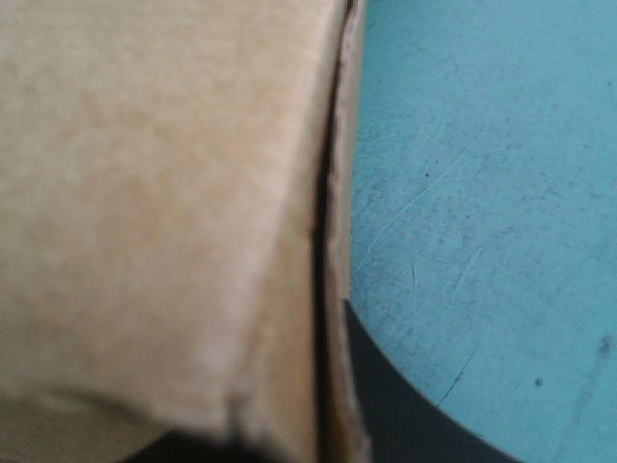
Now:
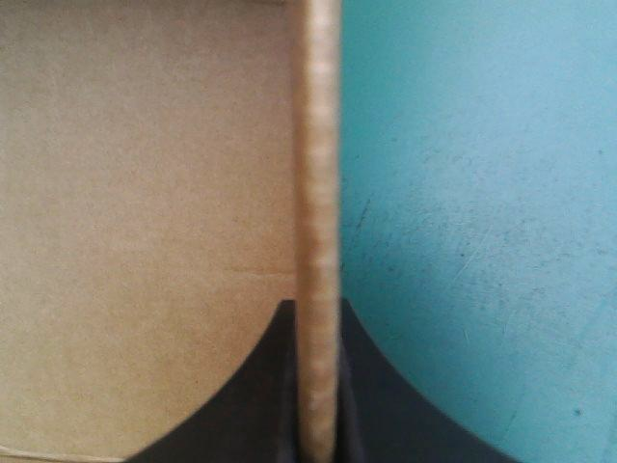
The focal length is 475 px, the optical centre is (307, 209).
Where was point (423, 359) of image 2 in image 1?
[355, 293]
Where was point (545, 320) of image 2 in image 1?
[515, 266]
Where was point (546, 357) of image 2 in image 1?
[509, 311]
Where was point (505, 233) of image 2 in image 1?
[484, 157]
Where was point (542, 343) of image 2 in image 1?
[507, 294]
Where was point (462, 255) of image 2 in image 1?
[427, 175]
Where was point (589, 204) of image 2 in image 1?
[588, 138]
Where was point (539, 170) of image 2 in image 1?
[536, 91]
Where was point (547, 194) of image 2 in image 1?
[541, 120]
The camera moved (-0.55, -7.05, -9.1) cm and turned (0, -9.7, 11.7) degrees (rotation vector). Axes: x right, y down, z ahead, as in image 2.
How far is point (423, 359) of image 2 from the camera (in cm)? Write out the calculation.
Same point in image 1: (355, 293)
Lens distortion: small
With the camera's turn undone = (355, 293) rotated by (0, 9.7, -11.7) degrees = (455, 276)
Parallax in y = 276 - 359 = -83 px
Pixels from centre = 276 - 209 = 67 px
Depth = (focal length * move down - pixels from centre * move ahead) / parallax = (475 * (-7.05) - 67 * (-9.1)) / (-83) = (-3348.75 - (-609.7)) / (-83) = -2739.05 / (-83) = 33.0 cm
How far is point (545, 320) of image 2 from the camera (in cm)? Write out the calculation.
Same point in image 1: (515, 266)
Lens distortion: small
With the camera's turn undone = (515, 266) rotated by (0, 9.7, -11.7) degrees = (627, 215)
Parallax in y = 215 - 320 = -105 px
Pixels from centre = 215 - 209 = 6 px
Depth = (focal length * move down - pixels from centre * move ahead) / parallax = (475 * (-7.05) - 6 * (-9.1)) / (-105) = (-3348.75 - (-54.6)) / (-105) = -3294.15 / (-105) = 31.4 cm
